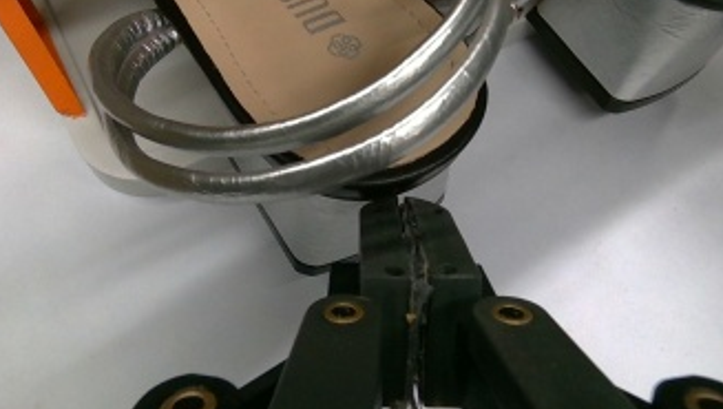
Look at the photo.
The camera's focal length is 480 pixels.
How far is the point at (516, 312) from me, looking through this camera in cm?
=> 7
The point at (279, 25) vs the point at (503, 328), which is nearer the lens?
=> point at (503, 328)
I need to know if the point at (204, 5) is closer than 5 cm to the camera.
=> no
